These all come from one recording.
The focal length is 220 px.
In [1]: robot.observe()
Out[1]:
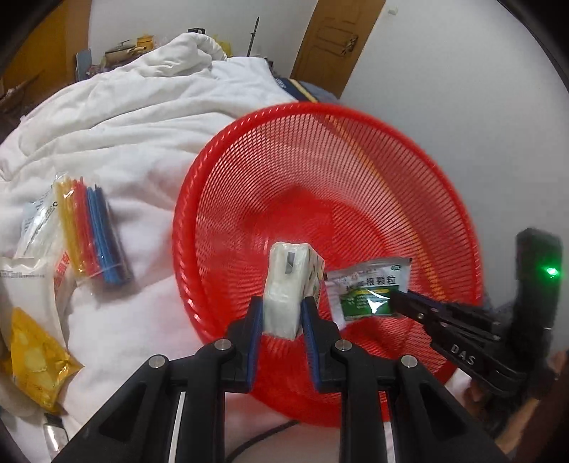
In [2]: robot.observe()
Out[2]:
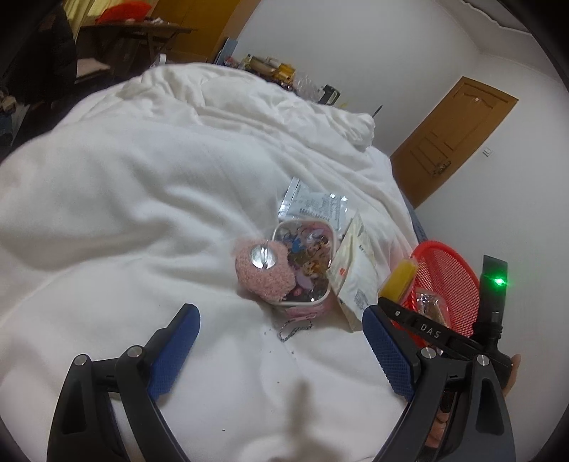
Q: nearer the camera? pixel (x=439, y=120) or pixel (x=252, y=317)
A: pixel (x=252, y=317)
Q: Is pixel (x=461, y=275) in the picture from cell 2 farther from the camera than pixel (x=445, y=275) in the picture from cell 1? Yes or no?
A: Yes
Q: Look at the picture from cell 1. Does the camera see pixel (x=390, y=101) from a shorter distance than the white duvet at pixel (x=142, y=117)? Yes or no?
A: No
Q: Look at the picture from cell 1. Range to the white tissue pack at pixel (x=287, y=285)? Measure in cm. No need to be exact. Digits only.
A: 11
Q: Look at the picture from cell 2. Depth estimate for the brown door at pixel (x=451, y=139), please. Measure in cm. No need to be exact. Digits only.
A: 147
